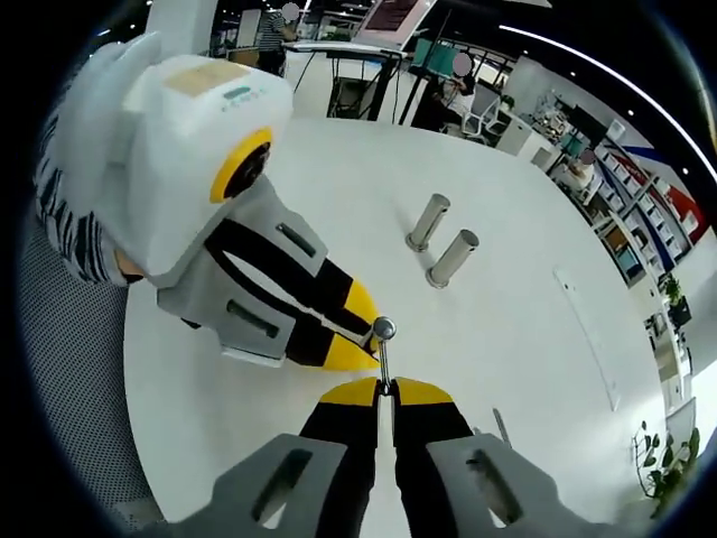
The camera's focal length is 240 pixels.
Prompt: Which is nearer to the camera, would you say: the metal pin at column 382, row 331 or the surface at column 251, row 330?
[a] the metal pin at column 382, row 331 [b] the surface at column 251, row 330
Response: b

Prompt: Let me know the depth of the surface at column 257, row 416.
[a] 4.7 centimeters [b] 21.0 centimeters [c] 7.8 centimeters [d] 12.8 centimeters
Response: d

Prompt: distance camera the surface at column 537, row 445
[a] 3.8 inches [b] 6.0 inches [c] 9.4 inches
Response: b

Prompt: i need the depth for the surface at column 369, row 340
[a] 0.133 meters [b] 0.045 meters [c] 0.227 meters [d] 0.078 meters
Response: a

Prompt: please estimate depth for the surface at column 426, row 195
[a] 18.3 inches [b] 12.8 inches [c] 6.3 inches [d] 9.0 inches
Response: b

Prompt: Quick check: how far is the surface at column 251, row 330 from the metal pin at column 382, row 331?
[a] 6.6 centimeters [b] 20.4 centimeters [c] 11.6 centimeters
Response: a

